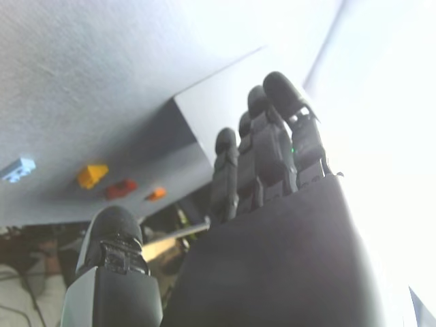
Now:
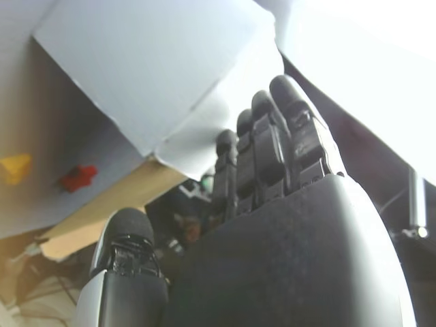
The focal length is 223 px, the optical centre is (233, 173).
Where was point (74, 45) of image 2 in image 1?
[208, 120]
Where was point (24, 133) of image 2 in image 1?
[117, 152]
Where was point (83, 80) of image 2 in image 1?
[208, 146]
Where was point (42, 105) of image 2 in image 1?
[142, 137]
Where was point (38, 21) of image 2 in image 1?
[182, 91]
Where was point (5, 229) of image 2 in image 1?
[41, 218]
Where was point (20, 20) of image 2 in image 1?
[174, 89]
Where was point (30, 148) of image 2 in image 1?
[111, 162]
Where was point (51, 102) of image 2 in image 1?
[149, 136]
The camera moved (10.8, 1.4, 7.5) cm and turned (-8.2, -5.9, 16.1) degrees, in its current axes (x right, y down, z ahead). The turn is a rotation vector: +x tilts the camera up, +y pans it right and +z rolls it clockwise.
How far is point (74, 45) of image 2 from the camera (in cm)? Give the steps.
Match in image 1: (208, 120)
Lens distortion: small
Without the rotation = (208, 120) rotated by (8.2, 5.9, -16.1) degrees = (212, 92)
Parallax in x = 212 - 74 = 138 px
Pixels from centre = 212 - 233 = -21 px
Depth = (focal length * move right - pixels from centre * move ahead) / parallax = (223 * 10.8 - (-21) * 7.5) / 138 = (2408.4 - (-157.5)) / 138 = 2565.9 / 138 = 18.6 cm
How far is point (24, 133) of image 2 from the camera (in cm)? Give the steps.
Match in image 1: (117, 152)
Lens distortion: small
Without the rotation = (117, 152) rotated by (8.2, 5.9, -16.1) degrees = (138, 150)
Parallax in x = 138 - 24 = 114 px
Pixels from centre = 138 - 233 = -95 px
Depth = (focal length * move right - pixels from centre * move ahead) / parallax = (223 * 10.8 - (-95) * 7.5) / 114 = (2408.4 - (-712.5)) / 114 = 3120.9 / 114 = 27.4 cm
